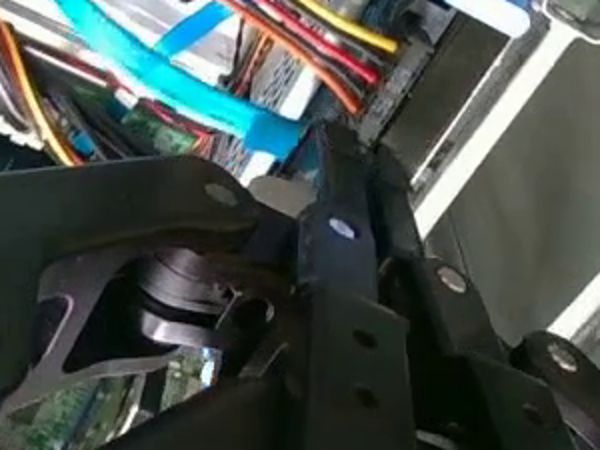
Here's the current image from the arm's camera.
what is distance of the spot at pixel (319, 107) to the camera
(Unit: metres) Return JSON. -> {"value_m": 0.177}
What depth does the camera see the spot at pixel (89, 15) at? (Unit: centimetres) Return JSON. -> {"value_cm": 17.6}
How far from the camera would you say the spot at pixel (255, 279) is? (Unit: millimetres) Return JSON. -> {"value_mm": 109}
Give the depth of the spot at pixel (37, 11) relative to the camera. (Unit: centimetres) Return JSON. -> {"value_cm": 31.6}
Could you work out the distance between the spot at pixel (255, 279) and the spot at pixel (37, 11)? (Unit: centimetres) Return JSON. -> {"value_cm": 24.7}
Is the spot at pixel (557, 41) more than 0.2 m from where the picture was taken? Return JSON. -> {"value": false}
